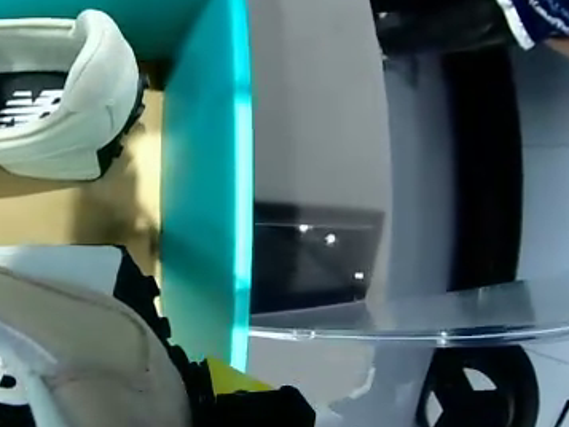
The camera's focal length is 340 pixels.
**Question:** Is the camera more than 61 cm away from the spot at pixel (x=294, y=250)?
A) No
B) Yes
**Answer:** A)

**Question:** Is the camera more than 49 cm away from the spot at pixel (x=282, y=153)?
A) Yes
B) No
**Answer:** B)

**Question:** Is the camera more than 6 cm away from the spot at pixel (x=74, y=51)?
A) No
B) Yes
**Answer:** B)

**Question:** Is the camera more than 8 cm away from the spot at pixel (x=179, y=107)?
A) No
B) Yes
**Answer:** B)

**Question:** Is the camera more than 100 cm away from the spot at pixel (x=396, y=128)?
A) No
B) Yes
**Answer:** B)

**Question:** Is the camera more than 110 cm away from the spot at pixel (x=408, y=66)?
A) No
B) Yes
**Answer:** B)

